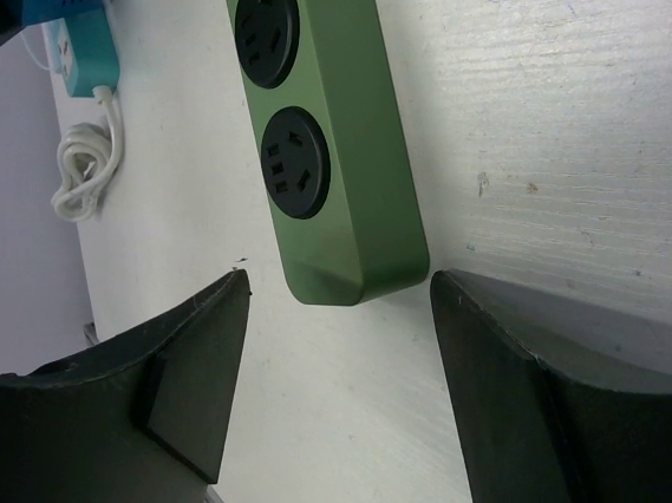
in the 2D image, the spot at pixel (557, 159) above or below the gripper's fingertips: above
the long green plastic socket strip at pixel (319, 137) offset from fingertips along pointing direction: 0.026 m
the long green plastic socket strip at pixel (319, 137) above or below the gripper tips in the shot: above
